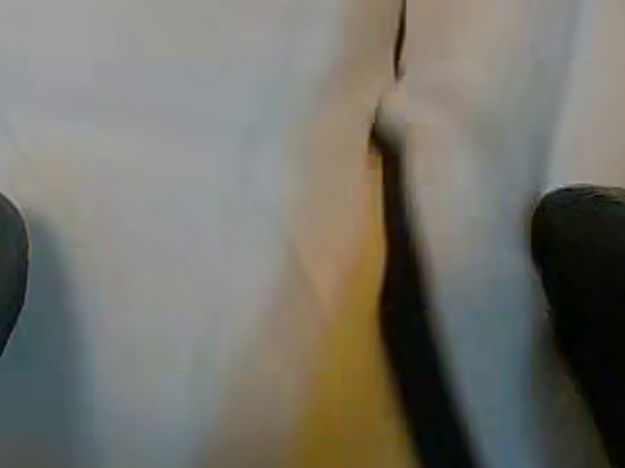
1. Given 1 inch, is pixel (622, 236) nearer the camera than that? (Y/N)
N.
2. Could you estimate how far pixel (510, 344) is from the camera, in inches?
Depth: 3.7 inches.
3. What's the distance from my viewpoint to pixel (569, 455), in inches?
Depth: 3.7 inches.
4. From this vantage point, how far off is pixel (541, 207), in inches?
Looks like 3.9 inches.
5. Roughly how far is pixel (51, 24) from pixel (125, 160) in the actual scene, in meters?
Straight line: 0.025 meters.
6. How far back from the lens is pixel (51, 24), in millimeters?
It's roughly 114 millimeters from the lens.
